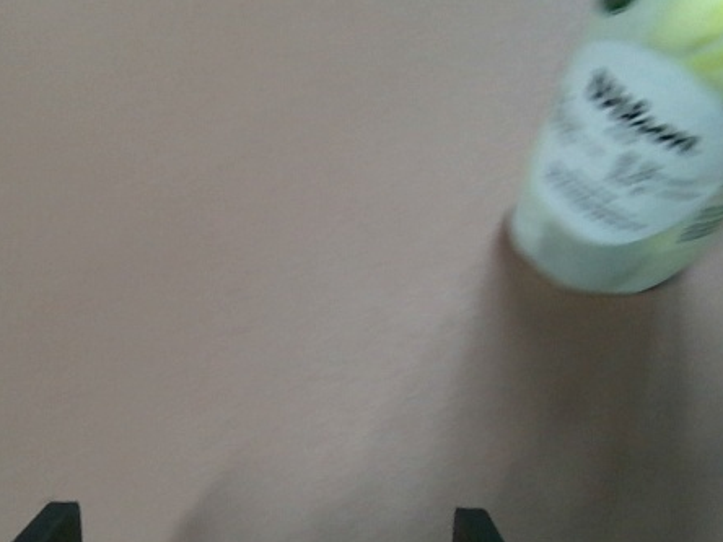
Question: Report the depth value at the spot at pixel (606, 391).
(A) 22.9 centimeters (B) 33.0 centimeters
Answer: A

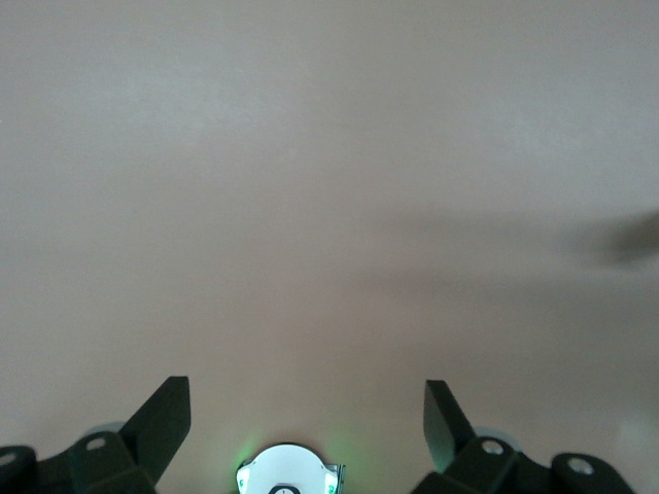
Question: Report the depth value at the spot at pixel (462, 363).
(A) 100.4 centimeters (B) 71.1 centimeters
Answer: B

